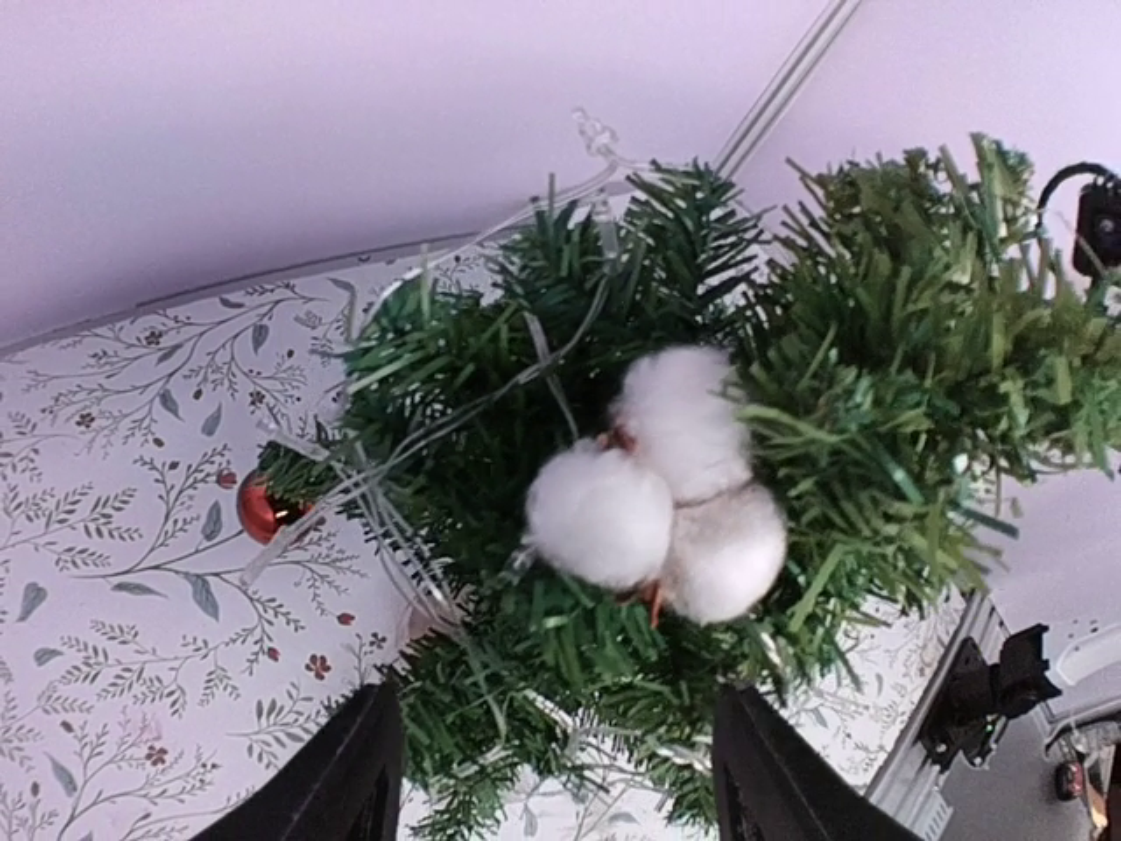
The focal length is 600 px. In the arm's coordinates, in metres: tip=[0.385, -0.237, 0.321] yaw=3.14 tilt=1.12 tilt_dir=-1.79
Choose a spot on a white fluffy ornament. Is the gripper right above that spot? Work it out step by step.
White fluffy ornament: pixel (598, 508)
Going straight down, the gripper lands at: (437, 742)
Error right in the picture ≈ 0.003 m
Error up in the picture ≈ 0.035 m
Picture right, in the arm's axes = (cos(yaw), sin(yaw)) = (cos(3.14), sin(3.14)) = (-1.000, 0.002)
Picture up, in the arm's axes = (-sin(yaw), cos(yaw)) = (-0.002, -1.000)
Move = error right * picture right + error up * picture up = 0.003 * (-1.000, 0.002) + 0.035 * (-0.002, -1.000) = (-0.003, -0.035) m
Target = tip + move = (0.385, -0.237) + (-0.003, -0.035) = (0.382, -0.272) m
Distance to move = sqrt((-0.003)^2 + (-0.035)^2) = 0.035 m
Lined up (within 0.02 m)? 0.035 >= 0.02, so no
